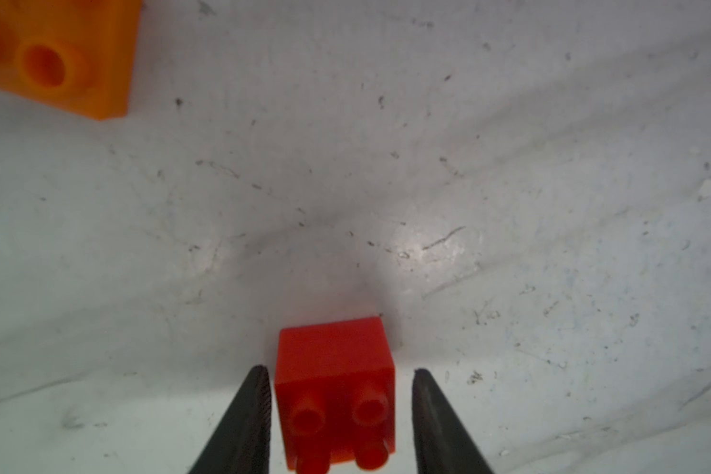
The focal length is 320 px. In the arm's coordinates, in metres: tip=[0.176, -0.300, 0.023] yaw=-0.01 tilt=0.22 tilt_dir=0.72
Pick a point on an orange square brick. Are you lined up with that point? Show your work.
Orange square brick: at (25, 12)
Where the gripper would land: (345, 383)
Offset right in the picture ≈ -0.058 m
Offset up in the picture ≈ 0.090 m
Picture right, in the arm's axes = (cos(yaw), sin(yaw)) = (cos(-0.01), sin(-0.01)) = (1.000, -0.010)
Picture up, in the arm's axes = (-sin(yaw), cos(yaw)) = (0.010, 1.000)
Move = offset right * picture right + offset up * picture up = -0.058 * (1.000, -0.010) + 0.090 * (0.010, 1.000) = (-0.057, 0.091) m
Target = tip + move = (0.176, -0.300) + (-0.057, 0.091) = (0.119, -0.209) m
Length of the move = sqrt((-0.057)^2 + 0.091^2) = 0.107 m
Lined up (within 0.02 m)? 0.107 >= 0.02, so no
